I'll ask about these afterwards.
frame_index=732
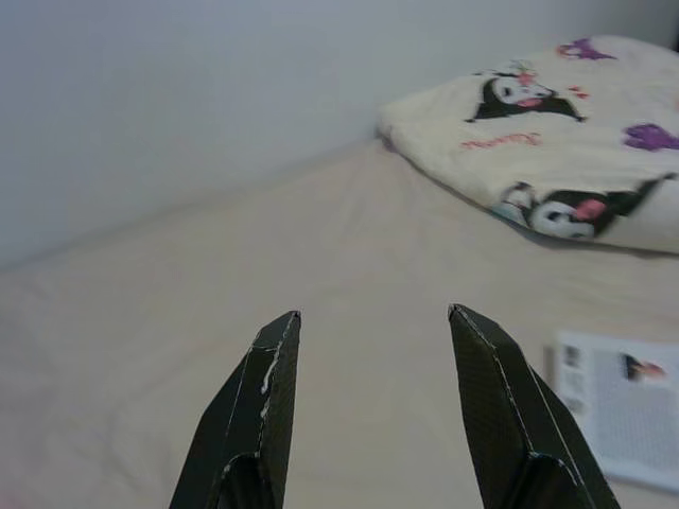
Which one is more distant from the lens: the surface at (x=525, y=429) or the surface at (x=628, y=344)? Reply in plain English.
Between the surface at (x=525, y=429) and the surface at (x=628, y=344), the object deeper in the scene is the surface at (x=628, y=344).

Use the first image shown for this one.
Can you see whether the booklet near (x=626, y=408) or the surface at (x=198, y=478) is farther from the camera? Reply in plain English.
Comparing the surface at (x=198, y=478) and the booklet near (x=626, y=408), the more distant object is the booklet near (x=626, y=408).

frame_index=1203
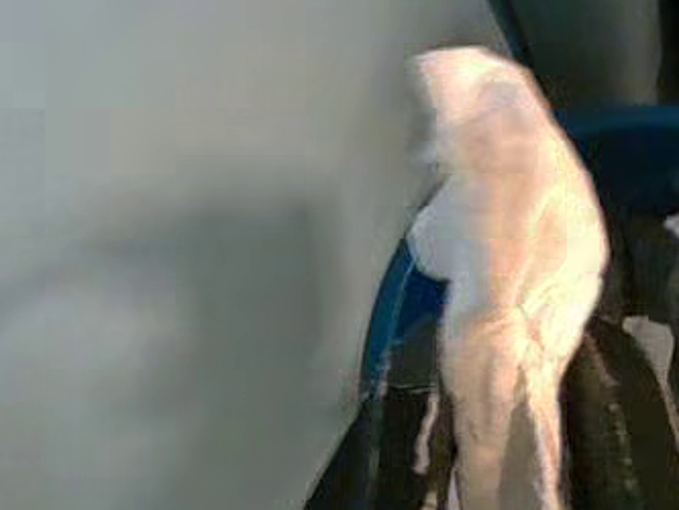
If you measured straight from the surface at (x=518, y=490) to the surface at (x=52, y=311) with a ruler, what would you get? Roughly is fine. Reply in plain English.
The surface at (x=518, y=490) and the surface at (x=52, y=311) are 8 in apart.

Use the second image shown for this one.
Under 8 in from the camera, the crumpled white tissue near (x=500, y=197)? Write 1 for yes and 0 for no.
1

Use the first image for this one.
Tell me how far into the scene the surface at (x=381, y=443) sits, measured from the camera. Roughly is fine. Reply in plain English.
The range from the camera to the surface at (x=381, y=443) is 17 in.

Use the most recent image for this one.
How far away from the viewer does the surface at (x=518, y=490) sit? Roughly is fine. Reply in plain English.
The z-distance from the camera to the surface at (x=518, y=490) is 3 in.

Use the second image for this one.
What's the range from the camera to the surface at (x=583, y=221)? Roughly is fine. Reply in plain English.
The surface at (x=583, y=221) sits 4 in from the camera.

